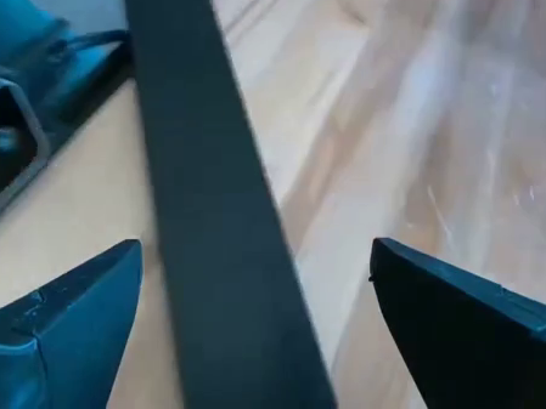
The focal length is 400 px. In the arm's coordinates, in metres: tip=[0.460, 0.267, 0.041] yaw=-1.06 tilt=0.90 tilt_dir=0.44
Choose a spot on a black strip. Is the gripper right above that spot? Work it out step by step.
Black strip: pixel (251, 361)
Spot straight below the gripper: (239, 301)
Offset right in the image ≈ 0.004 m
Offset up in the image ≈ -0.021 m
Image right, in the arm's axes = (cos(yaw), sin(yaw)) = (cos(-1.06), sin(-1.06)) = (0.489, -0.872)
Image up, in the arm's axes = (-sin(yaw), cos(yaw)) = (0.872, 0.489)
Move = offset right · image right + offset up · image up = 0.004 · (0.489, -0.872) + (-0.021) · (0.872, 0.489) = (-0.016, -0.014) m
Goal = tip + move = (0.460, 0.267) + (-0.016, -0.014) = (0.444, 0.253) m
Length of the move = √((-0.016)² + (-0.014)²) = 0.021 m
Lined up (within 0.02 m)? 0.021 ≥ 0.02, so no
